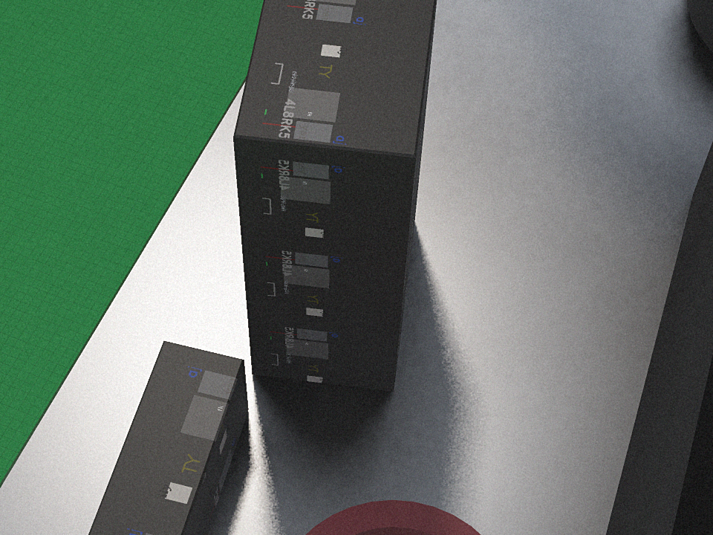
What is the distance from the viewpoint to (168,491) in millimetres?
552

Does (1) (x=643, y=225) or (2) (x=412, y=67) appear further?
(1) (x=643, y=225)

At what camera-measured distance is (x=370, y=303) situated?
571mm

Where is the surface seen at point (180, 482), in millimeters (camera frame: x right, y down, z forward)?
(-70, 86, 554)

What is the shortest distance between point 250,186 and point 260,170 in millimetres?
11

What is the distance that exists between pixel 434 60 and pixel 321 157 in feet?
0.866

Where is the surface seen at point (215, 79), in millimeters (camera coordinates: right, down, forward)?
(-199, -264, 1965)

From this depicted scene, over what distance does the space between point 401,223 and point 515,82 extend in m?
0.238

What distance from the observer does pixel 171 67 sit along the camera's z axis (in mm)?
1975

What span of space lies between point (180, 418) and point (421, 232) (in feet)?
0.561

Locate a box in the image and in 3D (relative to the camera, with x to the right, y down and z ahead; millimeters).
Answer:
[331, 184], at (-9, -30, 508)

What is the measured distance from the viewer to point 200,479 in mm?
555

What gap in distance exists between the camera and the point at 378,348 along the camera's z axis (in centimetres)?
60.1

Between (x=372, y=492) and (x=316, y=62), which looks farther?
(x=372, y=492)

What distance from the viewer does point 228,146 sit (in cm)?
70.8

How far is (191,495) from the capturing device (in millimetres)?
551

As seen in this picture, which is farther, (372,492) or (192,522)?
(372,492)

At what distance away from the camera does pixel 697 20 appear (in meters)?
0.751
